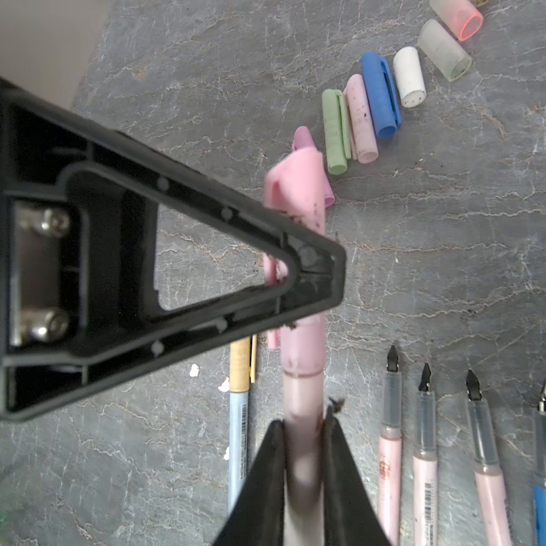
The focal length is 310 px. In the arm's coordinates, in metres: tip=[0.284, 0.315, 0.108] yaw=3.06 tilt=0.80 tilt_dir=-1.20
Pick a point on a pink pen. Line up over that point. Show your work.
Pink pen: at (302, 398)
Where the gripper would land: (367, 397)
Error right in the image ≈ 0.007 m (measured parallel to the ground, though from here the point appears left of the landing spot)
Error up in the image ≈ 0.014 m
Image right, in the arm's axes = (cos(yaw), sin(yaw)) = (cos(3.06), sin(3.06)) = (-0.997, 0.082)
Image up, in the arm's axes = (-sin(yaw), cos(yaw)) = (-0.082, -0.997)
Move = error right × image right + error up × image up = 0.007 × (-0.997, 0.082) + 0.014 × (-0.082, -0.997) = (-0.008, -0.013) m
Goal = tip + move = (0.284, 0.315) + (-0.008, -0.013) = (0.276, 0.302) m
Length of the move = √((-0.008)² + (-0.013)²) = 0.015 m
Lined up before the move (within 0.02 m)? 0.015 < 0.02, so yes
